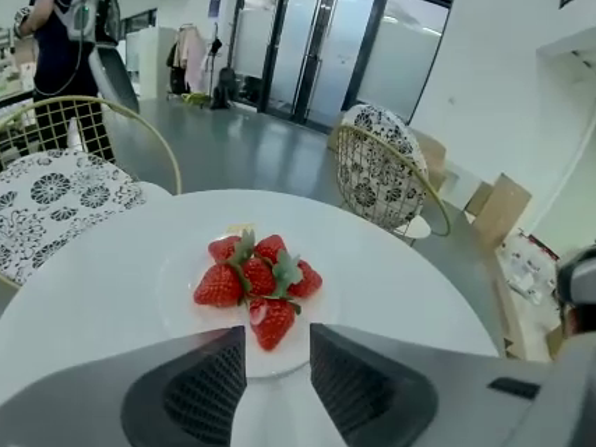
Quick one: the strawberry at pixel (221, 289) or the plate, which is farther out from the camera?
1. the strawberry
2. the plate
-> 2. the plate
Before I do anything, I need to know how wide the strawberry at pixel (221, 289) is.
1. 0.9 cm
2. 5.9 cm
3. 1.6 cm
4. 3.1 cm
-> 4. 3.1 cm
